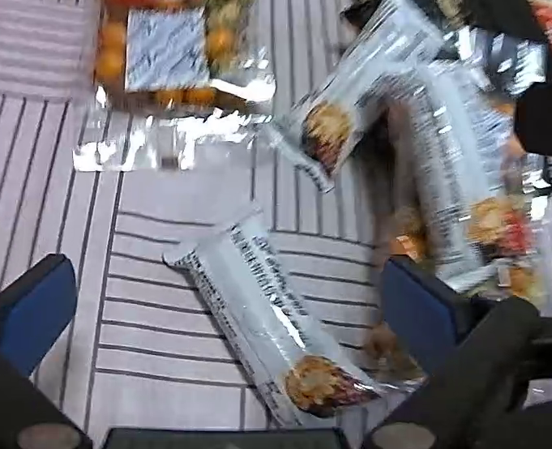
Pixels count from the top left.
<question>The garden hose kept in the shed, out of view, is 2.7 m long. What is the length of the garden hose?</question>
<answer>2.7 m</answer>
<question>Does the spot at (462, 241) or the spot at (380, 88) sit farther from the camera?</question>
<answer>The spot at (380, 88).</answer>
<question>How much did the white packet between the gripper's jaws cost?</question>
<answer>The photo can't tell me that.</answer>
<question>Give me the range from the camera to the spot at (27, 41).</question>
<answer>11.1 inches.</answer>
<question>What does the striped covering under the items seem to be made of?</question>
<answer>It seems to be made of fabric.</answer>
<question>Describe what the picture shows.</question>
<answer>A gripper with dark jaws is reaching over a striped cloth toward a long white packet, with more packets and clear bags of food lying nearby.</answer>
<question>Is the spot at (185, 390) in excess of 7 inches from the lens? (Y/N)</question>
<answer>Y.</answer>
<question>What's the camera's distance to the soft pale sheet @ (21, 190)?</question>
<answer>9.7 inches.</answer>
